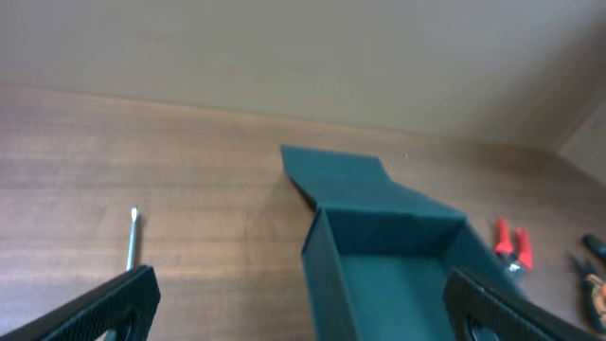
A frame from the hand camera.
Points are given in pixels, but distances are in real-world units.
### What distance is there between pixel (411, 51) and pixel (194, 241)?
54.0 cm.

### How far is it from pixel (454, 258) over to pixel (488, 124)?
54.4 cm.

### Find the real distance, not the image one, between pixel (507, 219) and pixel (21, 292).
68.6 cm.

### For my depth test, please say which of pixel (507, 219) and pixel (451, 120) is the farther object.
Pixel (451, 120).

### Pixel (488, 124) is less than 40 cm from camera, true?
Nope.

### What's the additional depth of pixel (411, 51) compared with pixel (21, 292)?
35.1 cm.

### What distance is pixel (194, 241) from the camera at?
35.2 cm.

